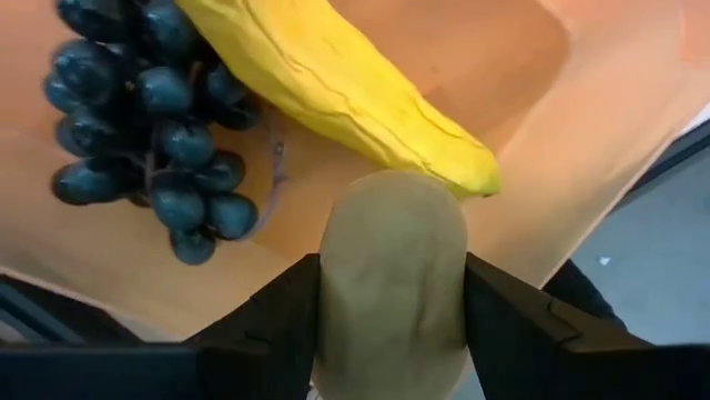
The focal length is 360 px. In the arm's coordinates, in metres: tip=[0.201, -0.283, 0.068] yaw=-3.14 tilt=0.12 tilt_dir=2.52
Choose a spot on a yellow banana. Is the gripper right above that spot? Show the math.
Yellow banana: at (334, 78)
Where the gripper would land: (391, 266)
Gap right in the image: about -0.015 m
Gap up in the image: about 0.051 m
Image right, in the arm's axes = (cos(yaw), sin(yaw)) = (cos(-3.14), sin(-3.14)) = (-1.000, -0.002)
Image up, in the arm's axes = (-sin(yaw), cos(yaw)) = (0.002, -1.000)
Move = gap right * image right + gap up * image up = -0.015 * (-1.000, -0.002) + 0.051 * (0.002, -1.000) = (0.015, -0.051) m
Goal = tip + move = (0.201, -0.283) + (0.015, -0.051) = (0.216, -0.334) m
Distance to move = sqrt(0.015^2 + (-0.051)^2) = 0.053 m
Lined up (within 0.02 m)? 0.053 >= 0.02, so no
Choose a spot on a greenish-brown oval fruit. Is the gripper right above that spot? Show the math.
Greenish-brown oval fruit: at (394, 267)
Where the gripper would land: (391, 266)
Gap right in the image: about -0.003 m
Gap up in the image: about 0.012 m
Image right, in the arm's axes = (cos(yaw), sin(yaw)) = (cos(-3.14), sin(-3.14)) = (-1.000, -0.002)
Image up, in the arm's axes = (-sin(yaw), cos(yaw)) = (0.002, -1.000)
Move = gap right * image right + gap up * image up = -0.003 * (-1.000, -0.002) + 0.012 * (0.002, -1.000) = (0.003, -0.012) m
Goal = tip + move = (0.201, -0.283) + (0.003, -0.012) = (0.204, -0.295) m
Distance to move = sqrt(0.003^2 + (-0.012)^2) = 0.012 m
Lined up (within 0.02 m)? 0.012 < 0.02, so yes
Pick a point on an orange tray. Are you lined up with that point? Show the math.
Orange tray: at (445, 67)
Where the gripper would land: (391, 266)
Gap right in the image: about 0.037 m
Gap up in the image: about 0.052 m
Image right, in the arm's axes = (cos(yaw), sin(yaw)) = (cos(-3.14), sin(-3.14)) = (-1.000, -0.002)
Image up, in the arm's axes = (-sin(yaw), cos(yaw)) = (0.002, -1.000)
Move = gap right * image right + gap up * image up = 0.037 * (-1.000, -0.002) + 0.052 * (0.002, -1.000) = (-0.037, -0.052) m
Goal = tip + move = (0.201, -0.283) + (-0.037, -0.052) = (0.164, -0.335) m
Distance to move = sqrt((-0.037)^2 + (-0.052)^2) = 0.064 m
Lined up (within 0.02 m)? 0.064 >= 0.02, so no
